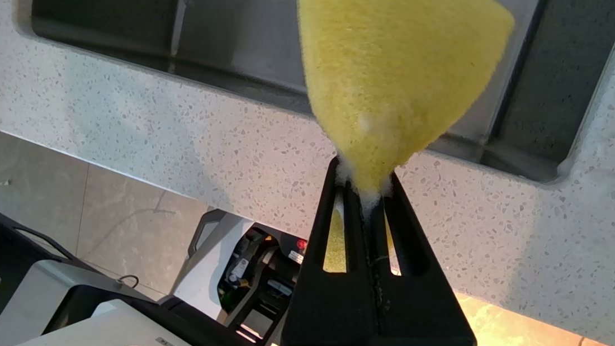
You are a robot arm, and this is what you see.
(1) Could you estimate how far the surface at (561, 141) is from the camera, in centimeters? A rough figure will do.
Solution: 28 centimeters.
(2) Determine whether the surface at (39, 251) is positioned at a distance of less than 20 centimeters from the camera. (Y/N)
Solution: N.
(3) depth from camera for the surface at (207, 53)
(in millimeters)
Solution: 551 millimeters.
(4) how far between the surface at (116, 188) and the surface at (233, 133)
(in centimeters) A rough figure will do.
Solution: 139 centimeters.
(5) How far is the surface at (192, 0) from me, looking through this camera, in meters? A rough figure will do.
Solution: 0.55 meters.
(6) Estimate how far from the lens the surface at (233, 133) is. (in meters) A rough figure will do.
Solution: 0.32 meters.
